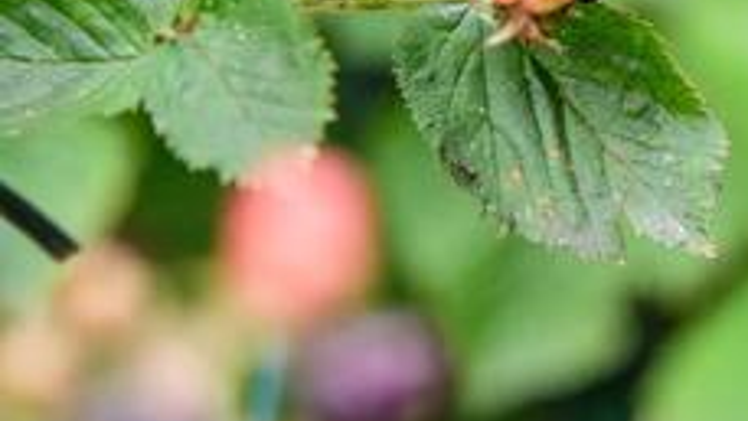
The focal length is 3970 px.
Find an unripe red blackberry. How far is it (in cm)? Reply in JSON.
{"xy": [302, 236], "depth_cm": 41.3}
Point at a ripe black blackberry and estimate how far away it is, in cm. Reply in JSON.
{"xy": [374, 383], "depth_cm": 44.0}
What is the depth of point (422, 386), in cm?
45.2
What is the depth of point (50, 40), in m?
0.25
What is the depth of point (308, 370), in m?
0.44
